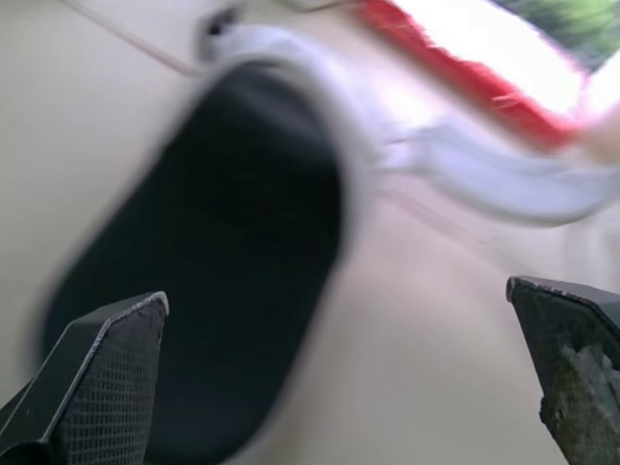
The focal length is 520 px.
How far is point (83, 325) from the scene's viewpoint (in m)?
0.074

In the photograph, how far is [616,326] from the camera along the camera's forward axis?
0.070m

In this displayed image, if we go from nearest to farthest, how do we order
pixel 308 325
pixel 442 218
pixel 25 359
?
1. pixel 25 359
2. pixel 308 325
3. pixel 442 218

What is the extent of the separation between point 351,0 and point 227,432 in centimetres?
31.2

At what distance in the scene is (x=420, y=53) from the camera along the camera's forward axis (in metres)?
0.351

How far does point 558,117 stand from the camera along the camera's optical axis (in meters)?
0.351

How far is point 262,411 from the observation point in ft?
0.423

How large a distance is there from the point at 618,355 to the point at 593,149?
360 mm

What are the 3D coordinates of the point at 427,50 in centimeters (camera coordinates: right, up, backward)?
(7.7, 11.9, -34.9)

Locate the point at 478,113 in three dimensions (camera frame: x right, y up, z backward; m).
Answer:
(0.111, 0.078, -0.348)

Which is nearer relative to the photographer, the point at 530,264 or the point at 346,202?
the point at 346,202

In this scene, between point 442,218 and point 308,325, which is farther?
point 442,218

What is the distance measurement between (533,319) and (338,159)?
0.101 m

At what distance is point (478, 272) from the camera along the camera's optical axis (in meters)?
0.230

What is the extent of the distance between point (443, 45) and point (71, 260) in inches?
11.29

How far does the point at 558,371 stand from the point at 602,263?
0.839 feet

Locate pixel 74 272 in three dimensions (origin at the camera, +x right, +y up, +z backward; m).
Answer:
(-0.062, -0.011, -0.131)

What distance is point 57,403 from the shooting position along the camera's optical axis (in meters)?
0.060

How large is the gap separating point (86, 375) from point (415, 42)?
333 mm

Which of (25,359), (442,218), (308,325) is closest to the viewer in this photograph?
(25,359)

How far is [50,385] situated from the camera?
6.3 centimetres

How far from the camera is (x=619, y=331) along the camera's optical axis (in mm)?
70

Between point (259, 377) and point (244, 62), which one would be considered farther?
point (244, 62)
